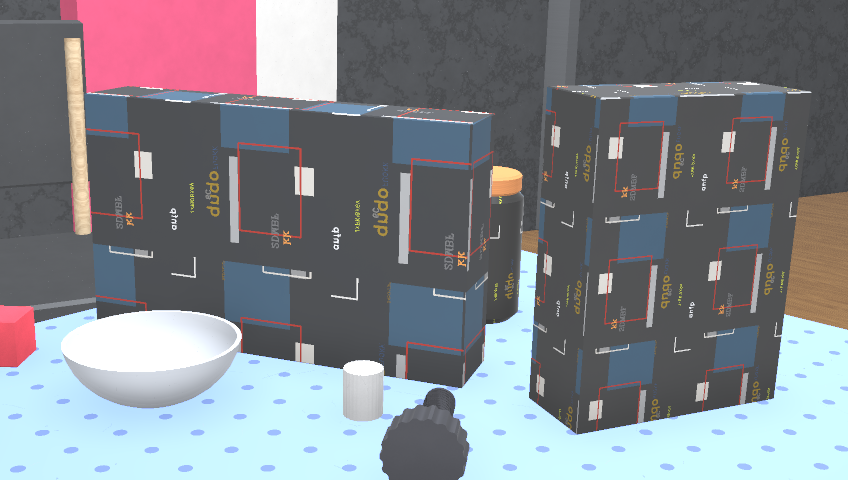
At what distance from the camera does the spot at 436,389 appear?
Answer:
63.8 cm
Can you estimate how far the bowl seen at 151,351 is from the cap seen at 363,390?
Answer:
17.3 cm
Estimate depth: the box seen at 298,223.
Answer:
73.3 cm
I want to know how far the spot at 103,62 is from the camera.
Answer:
236.4 cm
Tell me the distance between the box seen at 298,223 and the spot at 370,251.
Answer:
5.7 cm
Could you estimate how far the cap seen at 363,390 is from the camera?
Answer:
66.0 cm
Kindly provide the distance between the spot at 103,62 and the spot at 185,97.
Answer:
172.5 cm
